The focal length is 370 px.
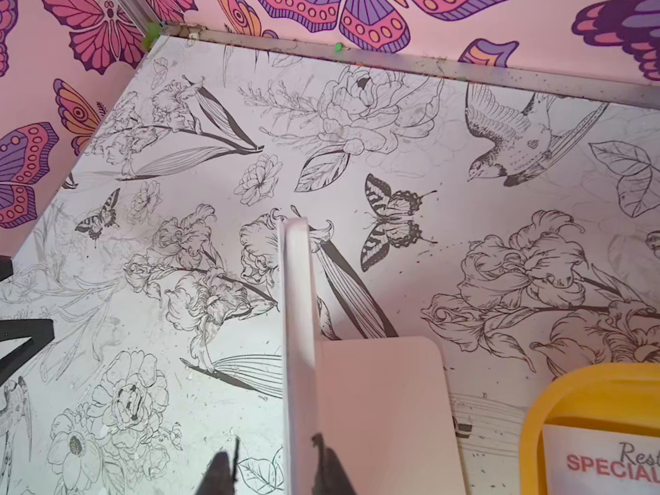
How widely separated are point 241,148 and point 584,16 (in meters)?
0.344

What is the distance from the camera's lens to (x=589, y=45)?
0.366 metres

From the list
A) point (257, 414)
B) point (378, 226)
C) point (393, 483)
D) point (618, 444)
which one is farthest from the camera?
point (378, 226)

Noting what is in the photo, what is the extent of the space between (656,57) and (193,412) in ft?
1.614

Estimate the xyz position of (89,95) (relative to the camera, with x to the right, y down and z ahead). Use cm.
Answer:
(-44.1, -26.0, 63.2)

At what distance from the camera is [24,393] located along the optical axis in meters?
0.425

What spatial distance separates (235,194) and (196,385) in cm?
20.8

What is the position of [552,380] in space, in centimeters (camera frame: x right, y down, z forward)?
(15.3, 8.8, 29.2)

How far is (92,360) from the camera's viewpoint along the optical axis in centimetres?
41.4

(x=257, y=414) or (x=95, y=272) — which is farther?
(x=95, y=272)

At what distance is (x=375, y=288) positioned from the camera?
35.2cm

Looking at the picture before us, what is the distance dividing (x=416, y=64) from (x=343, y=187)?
0.532 feet

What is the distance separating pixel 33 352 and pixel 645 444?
15.52 inches

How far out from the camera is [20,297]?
494mm

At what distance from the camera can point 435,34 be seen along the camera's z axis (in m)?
0.426

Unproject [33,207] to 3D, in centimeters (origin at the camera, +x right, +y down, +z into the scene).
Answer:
(-53.9, -6.9, 60.6)

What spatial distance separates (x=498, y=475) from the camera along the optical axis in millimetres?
278

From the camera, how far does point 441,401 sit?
0.977 ft

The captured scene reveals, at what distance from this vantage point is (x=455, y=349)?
1.036 feet

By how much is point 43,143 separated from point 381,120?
1.907ft

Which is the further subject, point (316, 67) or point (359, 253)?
point (316, 67)

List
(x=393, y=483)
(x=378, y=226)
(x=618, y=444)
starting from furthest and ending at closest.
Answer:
(x=378, y=226) > (x=393, y=483) > (x=618, y=444)
